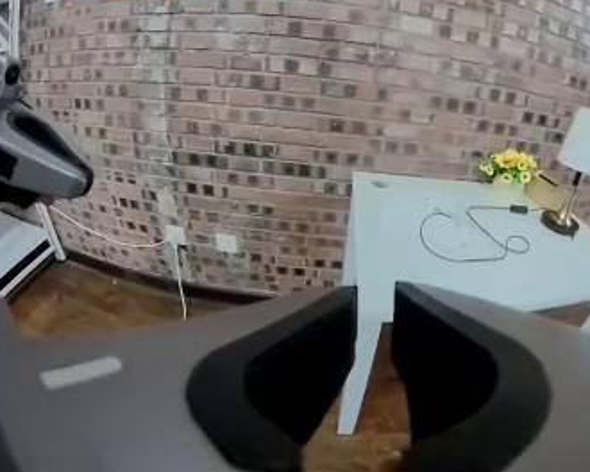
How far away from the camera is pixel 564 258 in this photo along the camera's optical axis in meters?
0.48

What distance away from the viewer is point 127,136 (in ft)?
3.37

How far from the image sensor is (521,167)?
650 mm

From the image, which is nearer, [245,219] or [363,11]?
[363,11]

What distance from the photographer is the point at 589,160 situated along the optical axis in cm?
41.7

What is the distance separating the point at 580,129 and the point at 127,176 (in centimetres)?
165.1

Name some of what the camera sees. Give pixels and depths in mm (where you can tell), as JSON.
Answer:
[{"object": "lamp", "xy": [583, 152], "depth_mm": 423}, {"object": "looped black cord", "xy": [463, 229]}, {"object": "white table", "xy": [406, 233], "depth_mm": 626}]

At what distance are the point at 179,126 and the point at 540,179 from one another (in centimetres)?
135.8

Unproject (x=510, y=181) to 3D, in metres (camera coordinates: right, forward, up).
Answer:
(0.679, 0.669, 0.138)

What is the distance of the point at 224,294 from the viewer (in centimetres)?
143.8

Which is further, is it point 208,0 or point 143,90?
point 143,90

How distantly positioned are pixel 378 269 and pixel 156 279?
1298 millimetres

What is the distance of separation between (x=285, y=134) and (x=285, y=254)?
0.53 m

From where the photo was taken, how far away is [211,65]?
2.646 feet

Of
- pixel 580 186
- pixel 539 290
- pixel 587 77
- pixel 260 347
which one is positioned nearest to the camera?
pixel 260 347

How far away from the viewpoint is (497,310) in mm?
77

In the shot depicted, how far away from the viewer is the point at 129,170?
1118 millimetres

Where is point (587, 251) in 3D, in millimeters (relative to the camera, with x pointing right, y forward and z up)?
(771, 482, -111)
